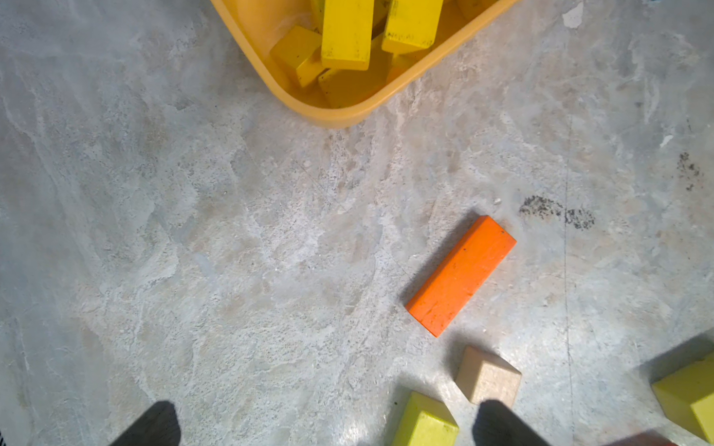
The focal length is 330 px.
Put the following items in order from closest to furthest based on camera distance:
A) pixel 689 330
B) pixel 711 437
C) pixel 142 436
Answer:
1. pixel 142 436
2. pixel 711 437
3. pixel 689 330

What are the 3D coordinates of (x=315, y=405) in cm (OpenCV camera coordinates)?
(-3.3, 13.4, 25.3)

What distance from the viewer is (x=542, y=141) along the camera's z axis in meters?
0.265

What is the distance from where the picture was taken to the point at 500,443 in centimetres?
8.5

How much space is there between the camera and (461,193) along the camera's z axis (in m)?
0.260

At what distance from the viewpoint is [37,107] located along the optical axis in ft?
0.793

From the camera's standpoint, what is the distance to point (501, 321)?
26.2cm

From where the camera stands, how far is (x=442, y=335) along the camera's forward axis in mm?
259

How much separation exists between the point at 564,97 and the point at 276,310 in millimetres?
268

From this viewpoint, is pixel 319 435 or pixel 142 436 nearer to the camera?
pixel 142 436

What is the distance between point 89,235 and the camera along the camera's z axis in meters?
0.244

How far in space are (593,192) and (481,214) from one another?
8.5 cm

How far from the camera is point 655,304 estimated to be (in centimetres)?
26.9

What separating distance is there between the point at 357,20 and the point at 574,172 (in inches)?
7.65

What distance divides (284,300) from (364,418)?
10.5 centimetres

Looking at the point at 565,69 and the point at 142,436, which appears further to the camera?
the point at 565,69

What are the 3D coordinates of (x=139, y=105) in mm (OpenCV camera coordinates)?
(-174, -88, 247)

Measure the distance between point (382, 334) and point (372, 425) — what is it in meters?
0.067

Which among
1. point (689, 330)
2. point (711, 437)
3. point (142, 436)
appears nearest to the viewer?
point (142, 436)

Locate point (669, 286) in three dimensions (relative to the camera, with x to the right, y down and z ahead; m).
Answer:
(0.233, 0.045, 0.270)

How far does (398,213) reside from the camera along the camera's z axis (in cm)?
25.8

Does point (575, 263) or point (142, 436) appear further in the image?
point (575, 263)

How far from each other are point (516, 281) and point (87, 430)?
0.355m
